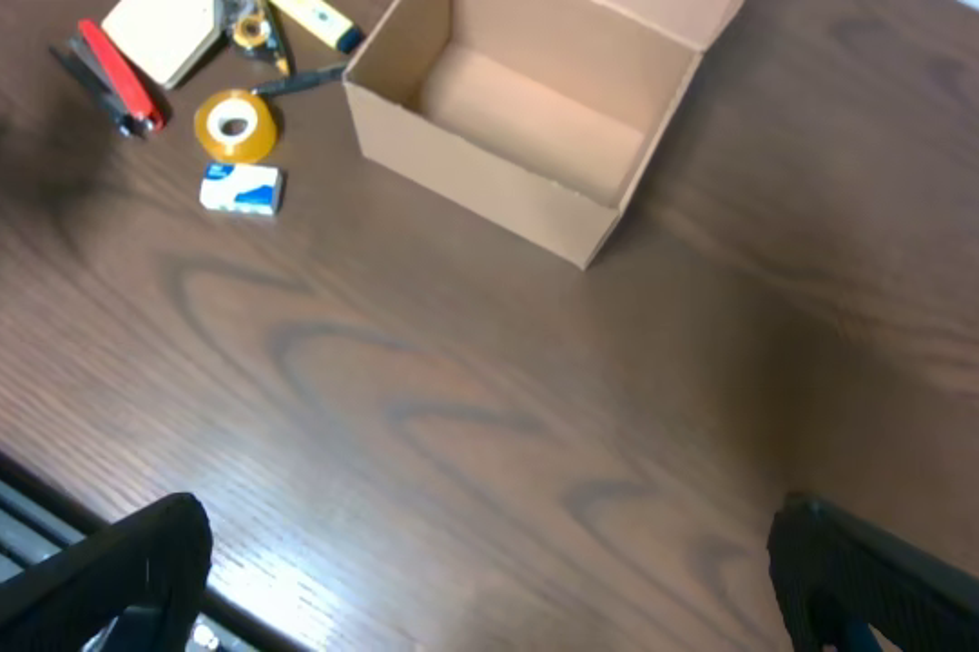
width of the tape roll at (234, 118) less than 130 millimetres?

Yes.

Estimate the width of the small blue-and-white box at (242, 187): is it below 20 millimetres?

No.

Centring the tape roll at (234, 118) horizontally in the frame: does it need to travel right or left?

Right.

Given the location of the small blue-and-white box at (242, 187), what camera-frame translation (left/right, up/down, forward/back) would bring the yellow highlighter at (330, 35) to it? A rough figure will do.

55 millimetres to the left; 130 millimetres down; 37 millimetres back.

